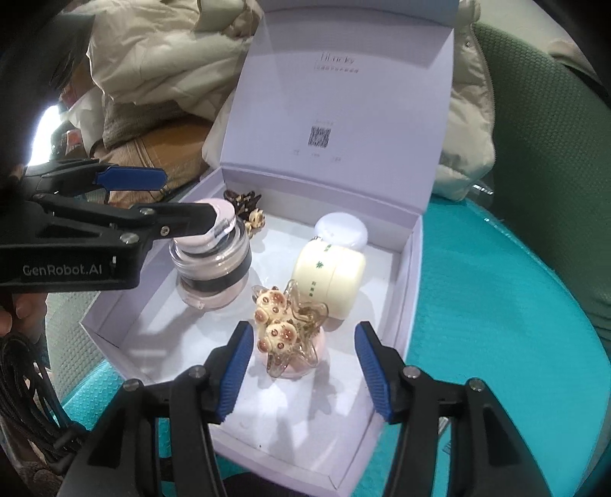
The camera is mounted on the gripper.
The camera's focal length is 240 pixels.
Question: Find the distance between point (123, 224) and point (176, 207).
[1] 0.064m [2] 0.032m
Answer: 2

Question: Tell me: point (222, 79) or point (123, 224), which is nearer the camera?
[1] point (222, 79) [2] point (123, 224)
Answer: 2

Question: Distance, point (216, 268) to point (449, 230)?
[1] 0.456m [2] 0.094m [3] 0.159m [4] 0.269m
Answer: 4

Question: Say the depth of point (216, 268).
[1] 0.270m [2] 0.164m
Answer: 2

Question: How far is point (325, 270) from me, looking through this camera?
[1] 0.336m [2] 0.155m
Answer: 2

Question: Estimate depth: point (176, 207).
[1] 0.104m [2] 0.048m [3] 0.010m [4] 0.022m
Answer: 1

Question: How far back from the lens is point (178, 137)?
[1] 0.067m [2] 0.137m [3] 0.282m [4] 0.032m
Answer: 3

